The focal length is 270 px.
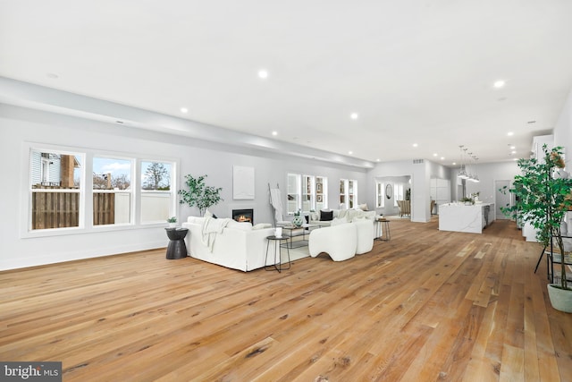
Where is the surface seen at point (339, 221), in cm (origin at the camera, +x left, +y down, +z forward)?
(-115, 66, 580)

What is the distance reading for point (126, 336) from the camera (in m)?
2.38

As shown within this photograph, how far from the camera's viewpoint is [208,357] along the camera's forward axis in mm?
2059

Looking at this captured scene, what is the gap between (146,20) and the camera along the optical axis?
2533mm

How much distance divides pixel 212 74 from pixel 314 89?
5.04 ft

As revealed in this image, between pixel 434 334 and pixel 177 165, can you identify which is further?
pixel 177 165

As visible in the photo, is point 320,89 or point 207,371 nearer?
point 207,371

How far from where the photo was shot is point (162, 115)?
18.1 ft

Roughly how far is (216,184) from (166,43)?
449cm

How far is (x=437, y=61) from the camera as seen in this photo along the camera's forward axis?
3.26 meters

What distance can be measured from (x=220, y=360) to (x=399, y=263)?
387 cm

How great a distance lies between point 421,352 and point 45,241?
589 cm

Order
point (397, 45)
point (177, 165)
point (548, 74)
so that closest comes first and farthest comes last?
point (397, 45)
point (548, 74)
point (177, 165)

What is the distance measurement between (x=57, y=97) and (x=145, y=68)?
196 centimetres

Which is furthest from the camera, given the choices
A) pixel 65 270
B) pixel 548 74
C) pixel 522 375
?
pixel 65 270

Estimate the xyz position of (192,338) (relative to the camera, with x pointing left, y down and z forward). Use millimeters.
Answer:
(813, 1283, 2334)

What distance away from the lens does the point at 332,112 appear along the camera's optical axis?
5285mm

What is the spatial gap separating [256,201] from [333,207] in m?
4.26

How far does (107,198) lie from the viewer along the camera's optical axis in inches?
222

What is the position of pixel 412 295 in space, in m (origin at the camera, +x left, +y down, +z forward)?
(-1.57, 1.30, 3.34)

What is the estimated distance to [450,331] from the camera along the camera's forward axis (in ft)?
8.05

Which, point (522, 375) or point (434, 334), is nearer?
point (522, 375)

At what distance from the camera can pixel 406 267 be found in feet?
15.3
